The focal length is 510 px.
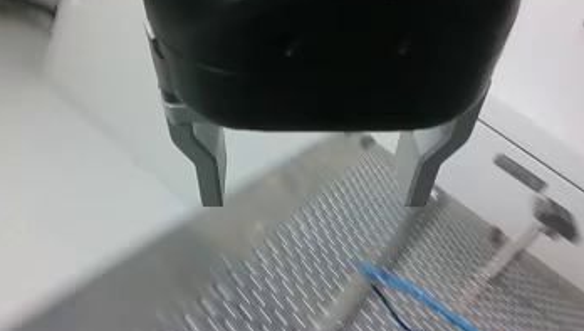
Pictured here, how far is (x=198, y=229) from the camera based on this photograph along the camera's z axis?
1.293 feet

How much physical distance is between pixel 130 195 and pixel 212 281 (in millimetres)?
1153

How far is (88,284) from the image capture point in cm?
30.3

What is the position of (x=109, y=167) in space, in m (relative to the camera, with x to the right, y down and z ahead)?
(-0.537, 0.005, 1.490)

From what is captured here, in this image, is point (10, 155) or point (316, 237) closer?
point (316, 237)

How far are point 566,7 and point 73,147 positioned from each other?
129.0 cm

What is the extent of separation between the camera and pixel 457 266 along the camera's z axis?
1.876ft

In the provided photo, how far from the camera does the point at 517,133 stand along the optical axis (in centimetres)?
111.7

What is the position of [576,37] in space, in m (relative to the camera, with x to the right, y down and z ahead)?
(0.572, -0.257, 1.049)

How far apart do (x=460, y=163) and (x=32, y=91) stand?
128.3cm

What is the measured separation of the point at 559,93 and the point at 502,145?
0.151 meters

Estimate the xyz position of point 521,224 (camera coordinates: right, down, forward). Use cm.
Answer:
(50.2, 12.9, 113.9)

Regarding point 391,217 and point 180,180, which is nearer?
point 391,217

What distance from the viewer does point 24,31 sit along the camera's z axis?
6.013ft

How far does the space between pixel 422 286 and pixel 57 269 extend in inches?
36.12

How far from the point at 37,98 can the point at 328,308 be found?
4.799 ft

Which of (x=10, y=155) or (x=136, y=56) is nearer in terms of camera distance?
(x=10, y=155)

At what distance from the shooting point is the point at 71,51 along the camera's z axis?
1.573 m

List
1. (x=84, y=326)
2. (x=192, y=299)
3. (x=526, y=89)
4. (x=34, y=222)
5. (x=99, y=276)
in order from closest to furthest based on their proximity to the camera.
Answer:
(x=84, y=326)
(x=99, y=276)
(x=192, y=299)
(x=526, y=89)
(x=34, y=222)

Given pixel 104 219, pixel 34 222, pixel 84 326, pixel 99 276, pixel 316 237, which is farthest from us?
pixel 104 219

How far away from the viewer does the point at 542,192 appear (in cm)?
111.8

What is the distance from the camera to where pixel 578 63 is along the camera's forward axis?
1059mm

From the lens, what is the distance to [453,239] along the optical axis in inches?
24.59
